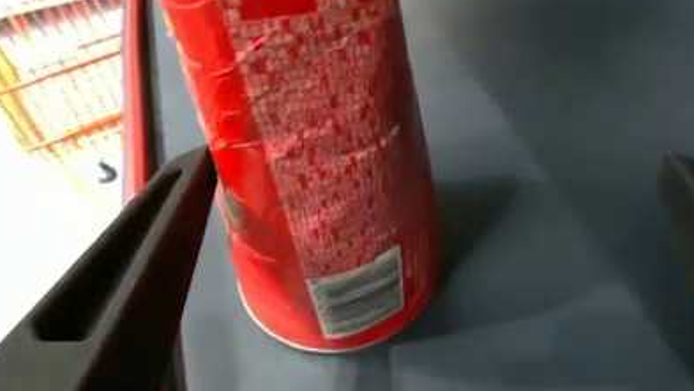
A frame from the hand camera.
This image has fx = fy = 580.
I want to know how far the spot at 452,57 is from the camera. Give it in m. about 0.280 metres
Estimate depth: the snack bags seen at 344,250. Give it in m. not in frame
